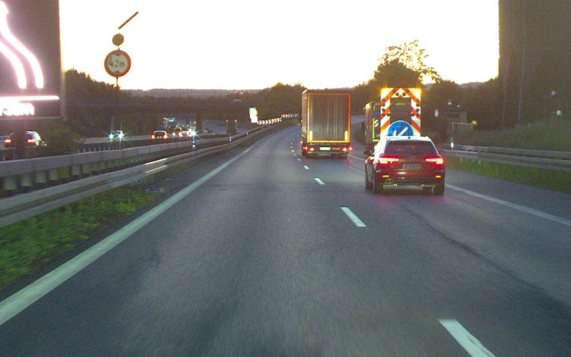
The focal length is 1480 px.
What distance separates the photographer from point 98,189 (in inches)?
984

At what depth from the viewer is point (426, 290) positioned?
1457 cm

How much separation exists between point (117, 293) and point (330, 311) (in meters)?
2.44

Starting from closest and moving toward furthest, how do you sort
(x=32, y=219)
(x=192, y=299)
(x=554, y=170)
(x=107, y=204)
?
(x=192, y=299), (x=32, y=219), (x=107, y=204), (x=554, y=170)

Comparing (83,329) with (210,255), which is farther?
(210,255)

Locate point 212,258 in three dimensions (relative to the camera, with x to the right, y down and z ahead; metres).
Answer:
(-0.89, 0.97, 18.16)

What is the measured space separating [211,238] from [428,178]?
47.4 ft

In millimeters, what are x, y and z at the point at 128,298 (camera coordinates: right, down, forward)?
(-1464, 1112, 13868)

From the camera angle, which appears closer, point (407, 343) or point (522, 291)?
point (407, 343)

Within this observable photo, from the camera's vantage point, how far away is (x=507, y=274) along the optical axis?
16252 mm

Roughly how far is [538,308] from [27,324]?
14.7 feet

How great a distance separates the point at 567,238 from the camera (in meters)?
21.6

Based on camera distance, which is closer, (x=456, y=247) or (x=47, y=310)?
(x=47, y=310)

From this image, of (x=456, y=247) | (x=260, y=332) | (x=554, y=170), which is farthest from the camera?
(x=554, y=170)

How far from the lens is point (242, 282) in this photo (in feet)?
50.3

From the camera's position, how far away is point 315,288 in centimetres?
1482

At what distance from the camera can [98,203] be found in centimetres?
2628

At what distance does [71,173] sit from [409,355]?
15215 mm

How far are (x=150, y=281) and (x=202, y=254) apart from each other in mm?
3424

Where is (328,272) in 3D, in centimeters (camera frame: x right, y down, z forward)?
(48, 103, 1651)

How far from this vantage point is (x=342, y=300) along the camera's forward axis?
13851mm

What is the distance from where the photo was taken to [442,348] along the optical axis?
1079cm

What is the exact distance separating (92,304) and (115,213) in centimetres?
1387
